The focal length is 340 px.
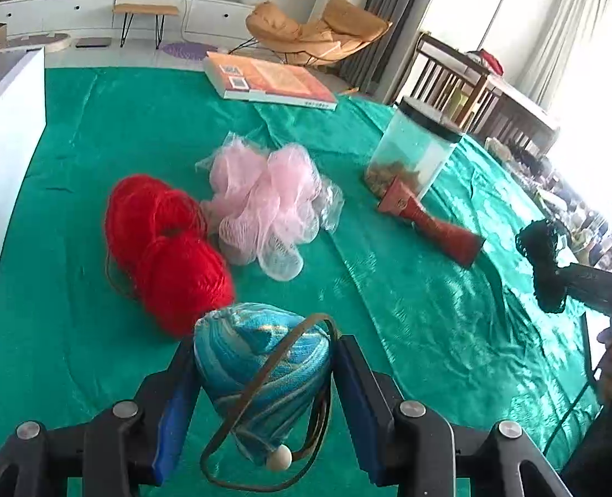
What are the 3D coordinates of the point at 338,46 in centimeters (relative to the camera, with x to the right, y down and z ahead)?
(21.3, -113.0, 167.4)

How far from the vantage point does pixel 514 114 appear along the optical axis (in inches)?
106.67

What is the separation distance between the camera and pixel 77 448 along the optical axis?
0.183ft

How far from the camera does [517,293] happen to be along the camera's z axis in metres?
0.386

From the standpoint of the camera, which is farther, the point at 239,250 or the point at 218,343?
the point at 239,250

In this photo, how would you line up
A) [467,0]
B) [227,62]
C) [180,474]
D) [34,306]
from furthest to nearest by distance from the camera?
[467,0]
[227,62]
[34,306]
[180,474]

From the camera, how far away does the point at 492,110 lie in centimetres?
285.9

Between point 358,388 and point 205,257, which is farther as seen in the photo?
point 205,257

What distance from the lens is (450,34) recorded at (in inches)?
84.12

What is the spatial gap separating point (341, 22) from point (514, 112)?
1.943 m

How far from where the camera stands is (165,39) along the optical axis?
82.32 inches

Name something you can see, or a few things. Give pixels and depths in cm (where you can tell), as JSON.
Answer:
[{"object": "orange book", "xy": [267, 78], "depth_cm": 50.8}, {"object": "red packet", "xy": [434, 226], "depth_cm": 36.5}, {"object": "black lid", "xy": [430, 118], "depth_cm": 33.3}, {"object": "pink mesh puff", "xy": [267, 208]}, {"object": "blue striped pouch", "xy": [252, 366], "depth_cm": 8.7}]

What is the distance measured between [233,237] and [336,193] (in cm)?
16.0

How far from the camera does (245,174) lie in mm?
228

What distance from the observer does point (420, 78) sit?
2177 mm

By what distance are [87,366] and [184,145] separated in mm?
256

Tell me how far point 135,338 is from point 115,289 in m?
0.040

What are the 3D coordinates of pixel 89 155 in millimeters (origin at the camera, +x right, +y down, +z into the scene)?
(-211, -94, 279)
